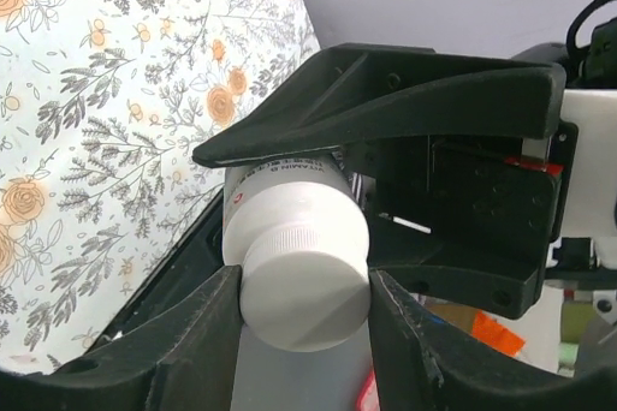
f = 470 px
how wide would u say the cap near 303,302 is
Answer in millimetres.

36 mm

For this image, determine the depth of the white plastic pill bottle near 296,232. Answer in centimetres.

13.5 cm

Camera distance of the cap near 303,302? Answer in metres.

0.136 m

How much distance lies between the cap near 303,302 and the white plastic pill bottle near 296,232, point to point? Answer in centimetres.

2.0 cm

